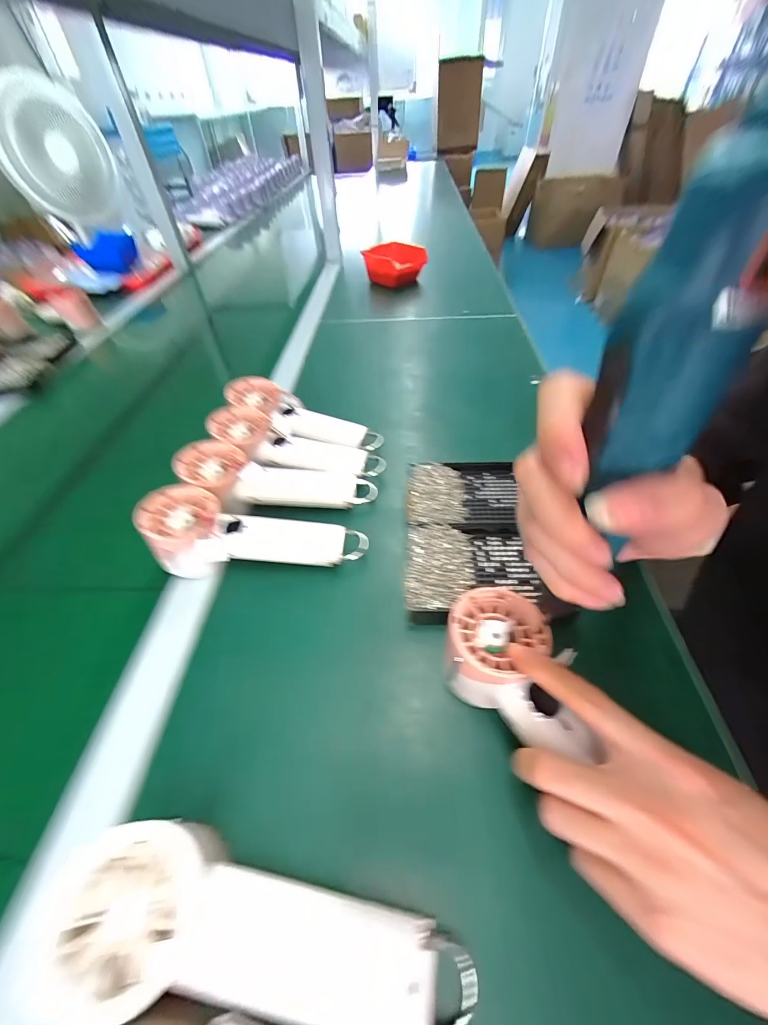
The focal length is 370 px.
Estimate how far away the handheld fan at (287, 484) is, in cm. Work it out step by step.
Opposite edges: (173, 456), (367, 504)
Actual size ~ 21.0 cm
Size in the image = sqrt((367 - 173)**2 + (504 - 456)**2) = 200 px
Depth = focal length * actual size / size in the image = 370 * 21.0 / 200 = 38.9 cm
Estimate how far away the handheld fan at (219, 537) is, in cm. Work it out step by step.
Opposite edges: (138, 502), (357, 560)
Actual size ~ 21.6 cm
Size in the image = sqrt((357 - 138)**2 + (560 - 502)**2) = 227 px
Depth = focal length * actual size / size in the image = 370 * 21.6 / 227 = 35.2 cm
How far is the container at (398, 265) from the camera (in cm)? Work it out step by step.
Opposite edges: (363, 261), (427, 261)
Actual size ~ 15.1 cm
Size in the image = 427 - 363 = 64 px
Depth = focal length * actual size / size in the image = 370 * 15.1 / 64 = 87.3 cm
